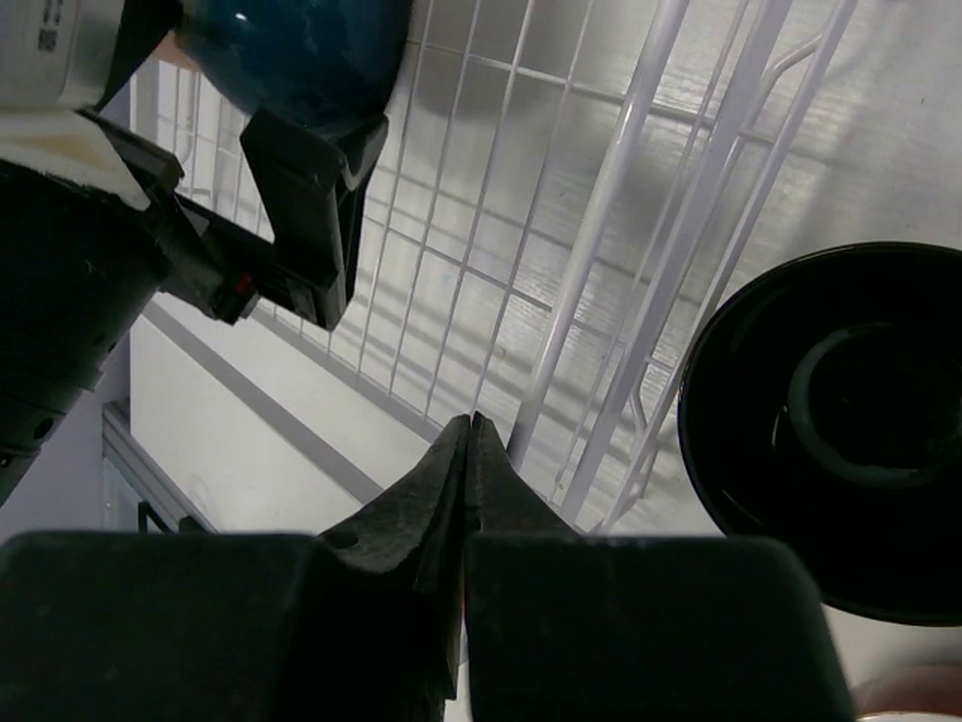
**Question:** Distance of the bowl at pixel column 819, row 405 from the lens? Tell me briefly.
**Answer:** Estimated at 21.5 cm.

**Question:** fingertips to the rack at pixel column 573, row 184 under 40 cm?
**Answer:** yes

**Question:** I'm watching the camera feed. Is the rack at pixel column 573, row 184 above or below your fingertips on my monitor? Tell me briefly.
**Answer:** The rack at pixel column 573, row 184 appears above the fingertips in the picture.

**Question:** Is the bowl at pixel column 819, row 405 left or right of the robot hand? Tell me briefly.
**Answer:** The bowl at pixel column 819, row 405? right.

